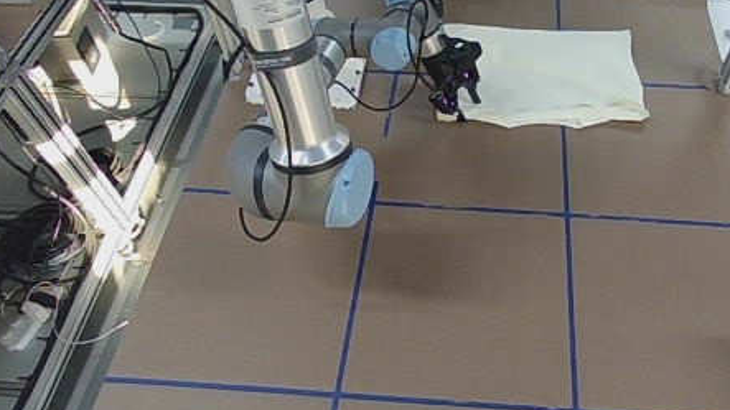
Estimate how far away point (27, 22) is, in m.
1.624
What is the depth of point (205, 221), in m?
1.222
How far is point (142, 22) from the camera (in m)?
2.742
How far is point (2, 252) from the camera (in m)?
1.997
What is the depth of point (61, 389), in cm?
183.1
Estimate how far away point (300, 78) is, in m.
0.763
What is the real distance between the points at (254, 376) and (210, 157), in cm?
52.5
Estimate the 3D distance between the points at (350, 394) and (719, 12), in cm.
151.9
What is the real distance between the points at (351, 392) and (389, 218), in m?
0.363
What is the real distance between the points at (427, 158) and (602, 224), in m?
0.394
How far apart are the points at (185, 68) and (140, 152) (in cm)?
48.6
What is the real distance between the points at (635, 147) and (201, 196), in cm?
93.3
